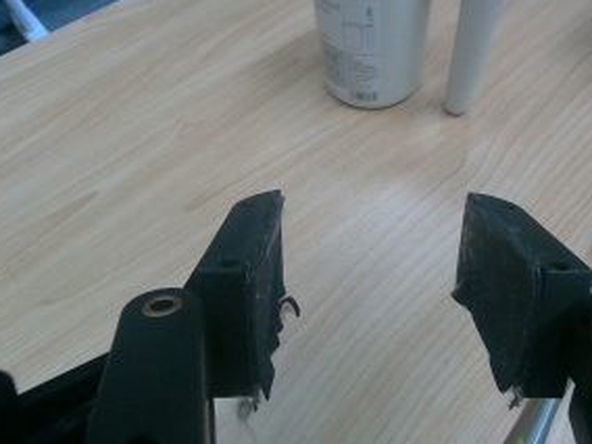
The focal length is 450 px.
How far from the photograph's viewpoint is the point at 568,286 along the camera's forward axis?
0.071 metres

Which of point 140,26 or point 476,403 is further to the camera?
point 140,26

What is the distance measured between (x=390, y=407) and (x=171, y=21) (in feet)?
1.162

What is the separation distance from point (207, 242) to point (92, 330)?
74 mm

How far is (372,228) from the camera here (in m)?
0.257

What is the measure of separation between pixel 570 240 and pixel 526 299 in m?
0.196

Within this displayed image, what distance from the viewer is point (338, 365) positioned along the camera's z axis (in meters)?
0.218

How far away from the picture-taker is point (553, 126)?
28.4 cm

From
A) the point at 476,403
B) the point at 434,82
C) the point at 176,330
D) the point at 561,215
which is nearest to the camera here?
the point at 176,330

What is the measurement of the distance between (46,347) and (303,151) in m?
0.181

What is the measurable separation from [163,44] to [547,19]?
1.025 feet

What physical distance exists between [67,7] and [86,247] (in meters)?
1.685

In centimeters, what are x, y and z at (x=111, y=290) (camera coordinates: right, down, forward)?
(-10.0, 3.8, 25.7)

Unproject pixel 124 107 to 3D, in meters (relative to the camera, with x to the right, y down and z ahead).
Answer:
(-0.125, -0.084, 0.341)

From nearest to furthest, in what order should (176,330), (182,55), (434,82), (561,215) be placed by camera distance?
(176,330) → (561,215) → (434,82) → (182,55)

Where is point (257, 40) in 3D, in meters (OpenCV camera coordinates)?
(-0.031, -0.147, 0.368)

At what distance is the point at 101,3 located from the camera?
1608mm

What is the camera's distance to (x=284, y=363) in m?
0.222

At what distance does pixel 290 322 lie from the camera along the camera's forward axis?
0.762ft

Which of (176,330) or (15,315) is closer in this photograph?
(176,330)

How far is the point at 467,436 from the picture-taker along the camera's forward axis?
0.633ft

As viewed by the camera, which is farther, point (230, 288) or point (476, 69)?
point (476, 69)

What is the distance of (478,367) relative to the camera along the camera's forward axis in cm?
20.8
